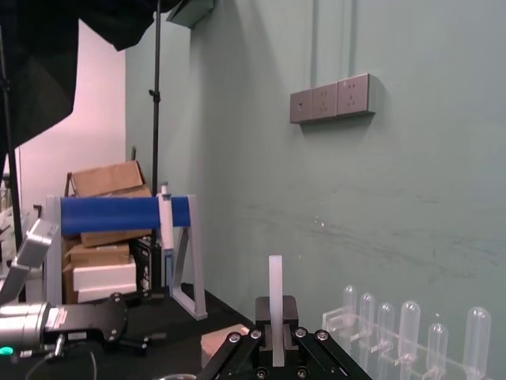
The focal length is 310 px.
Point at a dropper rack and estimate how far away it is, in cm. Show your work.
Pixel: (389, 354)
Edge pixels: (322, 326), (487, 353)
Span in pixels = √((487 - 322)² + (353 - 326)²) = 167 px
True span ≈ 14.2 cm
Depth = focal length · true span / span in pixels = 310 · 14.2 / 167 = 26.4 cm
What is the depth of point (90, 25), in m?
1.11
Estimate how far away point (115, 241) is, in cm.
180.3
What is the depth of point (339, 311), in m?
0.34
